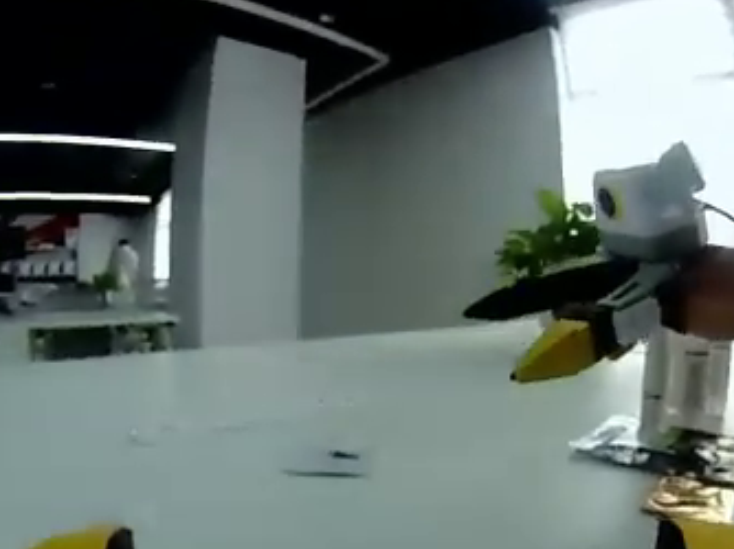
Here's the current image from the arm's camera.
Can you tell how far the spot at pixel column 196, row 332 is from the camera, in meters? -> Looks like 2.63 meters.
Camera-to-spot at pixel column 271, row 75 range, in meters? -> It's 2.91 meters away.
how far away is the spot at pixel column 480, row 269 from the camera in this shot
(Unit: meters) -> 2.76 meters, roughly.
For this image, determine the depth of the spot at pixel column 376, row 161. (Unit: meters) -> That's 3.46 meters.
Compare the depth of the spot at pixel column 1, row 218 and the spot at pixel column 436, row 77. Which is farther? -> Farther: the spot at pixel column 1, row 218
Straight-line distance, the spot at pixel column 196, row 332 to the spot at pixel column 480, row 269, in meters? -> ~1.74 meters
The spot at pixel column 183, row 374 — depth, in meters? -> 0.73 meters.
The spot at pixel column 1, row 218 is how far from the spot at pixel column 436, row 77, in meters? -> roughly 4.73 meters
